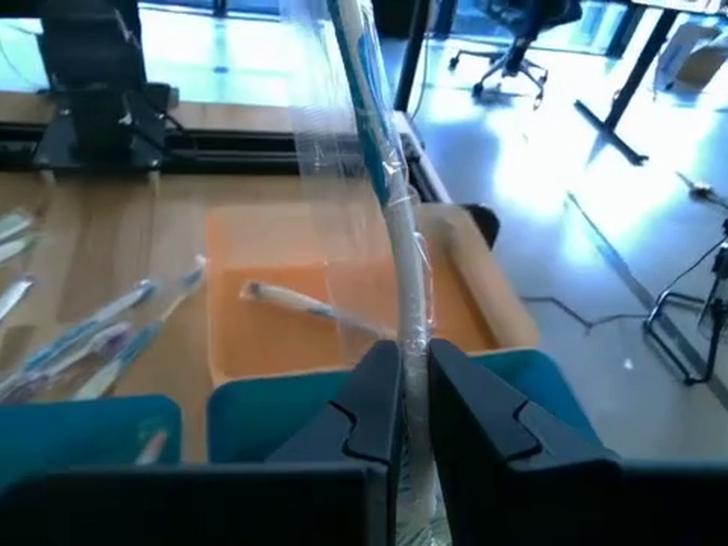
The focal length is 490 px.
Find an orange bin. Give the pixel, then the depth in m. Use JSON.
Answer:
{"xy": [273, 337], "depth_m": 0.424}

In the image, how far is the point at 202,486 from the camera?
1.36 inches

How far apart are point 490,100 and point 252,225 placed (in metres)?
2.95

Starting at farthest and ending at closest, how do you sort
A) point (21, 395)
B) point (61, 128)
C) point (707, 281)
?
point (707, 281) → point (61, 128) → point (21, 395)

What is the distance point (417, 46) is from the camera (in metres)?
2.42

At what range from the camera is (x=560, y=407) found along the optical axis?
0.36 metres

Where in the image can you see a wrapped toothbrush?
(384,167)

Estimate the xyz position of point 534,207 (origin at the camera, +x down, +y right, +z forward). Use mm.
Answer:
(-303, 784, 2239)

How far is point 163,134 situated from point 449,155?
2053mm

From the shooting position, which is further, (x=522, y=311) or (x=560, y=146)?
(x=560, y=146)

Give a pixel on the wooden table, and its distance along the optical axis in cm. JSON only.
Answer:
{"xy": [73, 213], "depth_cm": 49.3}

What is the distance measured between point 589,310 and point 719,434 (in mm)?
540

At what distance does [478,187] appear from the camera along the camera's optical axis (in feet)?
7.52

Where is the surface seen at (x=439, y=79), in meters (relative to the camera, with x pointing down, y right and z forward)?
(-1.255, 0.488, 3.168)

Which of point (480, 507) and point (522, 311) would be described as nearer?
point (480, 507)

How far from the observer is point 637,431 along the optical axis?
142.0cm

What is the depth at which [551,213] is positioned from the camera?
221.7cm

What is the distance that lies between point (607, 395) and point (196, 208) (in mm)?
1425

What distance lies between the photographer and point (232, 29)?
3.11 meters

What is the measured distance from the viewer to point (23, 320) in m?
0.40
